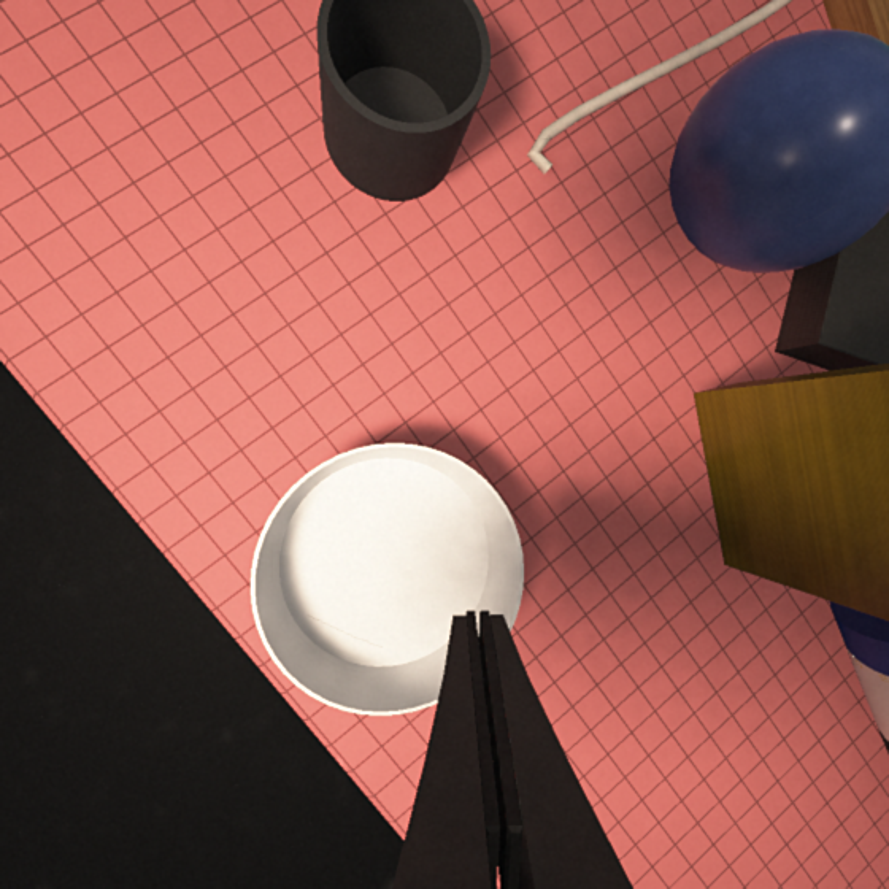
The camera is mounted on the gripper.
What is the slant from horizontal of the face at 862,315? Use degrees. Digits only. 0
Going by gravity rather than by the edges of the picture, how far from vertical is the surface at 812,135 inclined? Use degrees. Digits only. 54
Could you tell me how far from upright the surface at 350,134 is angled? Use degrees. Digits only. 0
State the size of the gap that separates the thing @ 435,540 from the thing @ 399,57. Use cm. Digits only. 8.1
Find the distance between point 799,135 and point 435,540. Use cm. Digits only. 15.5
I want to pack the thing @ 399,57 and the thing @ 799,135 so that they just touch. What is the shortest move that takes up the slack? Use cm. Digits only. 6.7
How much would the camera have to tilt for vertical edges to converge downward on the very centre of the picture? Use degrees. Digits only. 11
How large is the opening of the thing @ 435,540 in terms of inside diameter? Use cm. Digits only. 7.9
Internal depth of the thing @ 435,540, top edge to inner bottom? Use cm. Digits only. 2.1
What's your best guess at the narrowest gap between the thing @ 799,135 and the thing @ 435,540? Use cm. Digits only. 10.5
